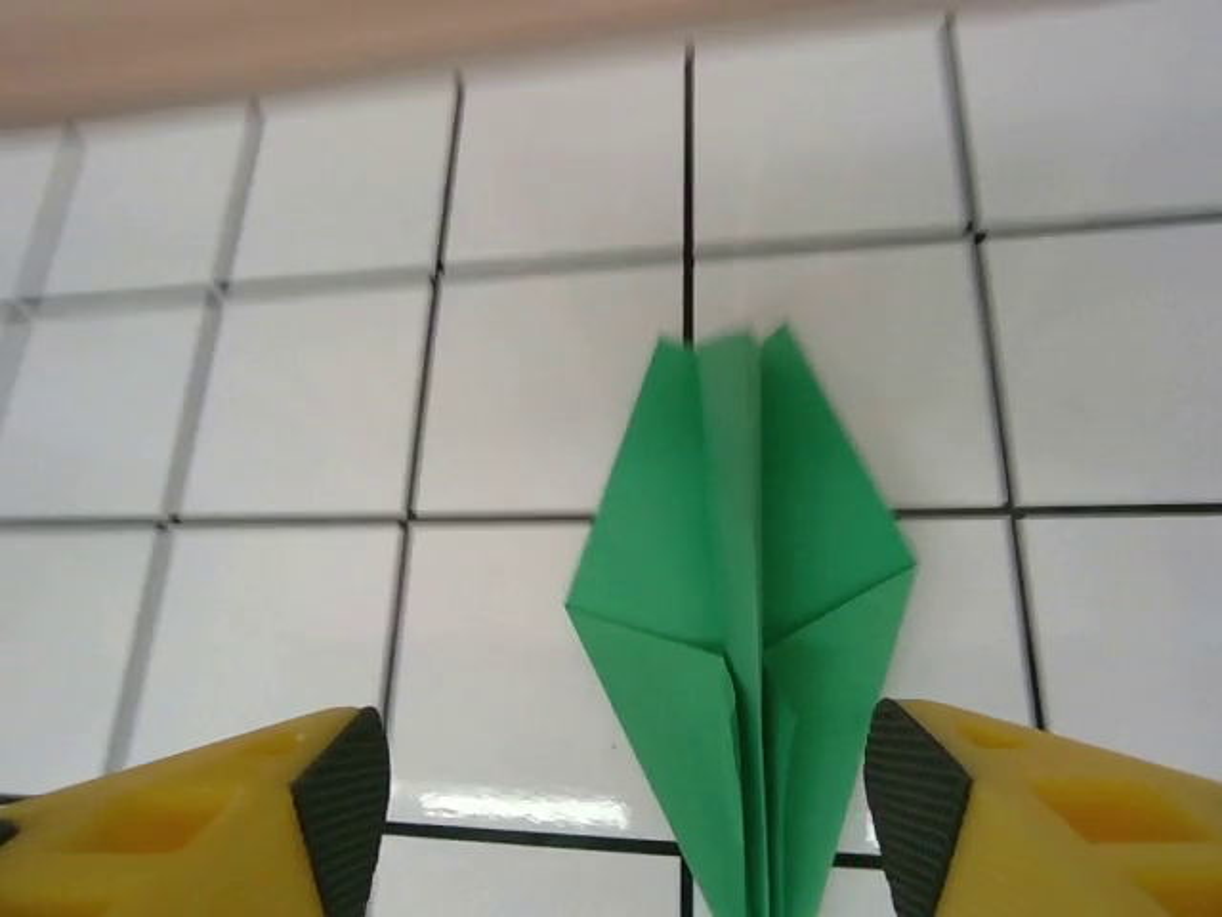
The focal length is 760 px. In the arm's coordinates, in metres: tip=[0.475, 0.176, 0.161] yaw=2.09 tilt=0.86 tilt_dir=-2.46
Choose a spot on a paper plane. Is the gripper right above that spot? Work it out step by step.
Paper plane: pixel (736, 612)
Where the gripper would land: (713, 758)
Gap right in the picture: about 0.010 m
Gap up in the picture: about 0.040 m
Picture right, in the arm's axes = (cos(yaw), sin(yaw)) = (cos(2.09), sin(2.09)) = (-0.496, 0.868)
Picture up, in the arm's axes = (-sin(yaw), cos(yaw)) = (-0.868, -0.496)
Move = gap right * picture right + gap up * picture up = 0.010 * (-0.496, 0.868) + 0.040 * (-0.868, -0.496) = (-0.040, -0.011) m
New position = tip + move = (0.475, 0.176) + (-0.040, -0.011) = (0.435, 0.165) m
Distance to move = sqrt((-0.040)^2 + (-0.011)^2) = 0.041 m
Lined up (within 0.02 m)? 0.041 >= 0.02, so no
